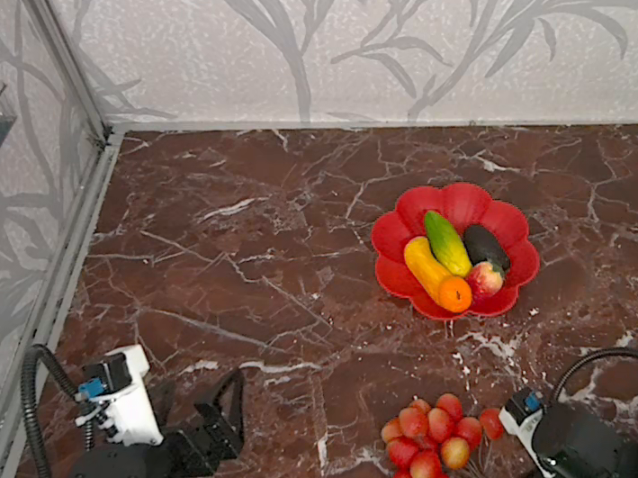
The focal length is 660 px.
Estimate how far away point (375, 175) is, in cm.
116.9
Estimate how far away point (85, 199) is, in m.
1.184
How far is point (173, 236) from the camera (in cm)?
108.9
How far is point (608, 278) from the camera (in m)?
1.038
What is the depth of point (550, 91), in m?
1.232
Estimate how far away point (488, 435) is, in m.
0.863
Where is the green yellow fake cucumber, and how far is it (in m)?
(445, 245), 1.022 m
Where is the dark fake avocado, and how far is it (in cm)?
(480, 245), 102.1 cm
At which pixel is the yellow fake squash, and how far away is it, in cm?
(420, 258), 100.9 cm
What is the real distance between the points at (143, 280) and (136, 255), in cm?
4.7
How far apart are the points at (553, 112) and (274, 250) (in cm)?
59.2
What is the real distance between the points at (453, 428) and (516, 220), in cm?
35.4
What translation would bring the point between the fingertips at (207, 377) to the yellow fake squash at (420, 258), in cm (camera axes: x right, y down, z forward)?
24.5, -9.5, 29.7
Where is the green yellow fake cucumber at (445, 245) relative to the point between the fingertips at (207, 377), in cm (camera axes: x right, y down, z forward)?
28.4, -11.4, 31.0
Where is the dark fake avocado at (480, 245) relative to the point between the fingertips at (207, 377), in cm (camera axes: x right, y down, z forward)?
33.8, -11.4, 30.9
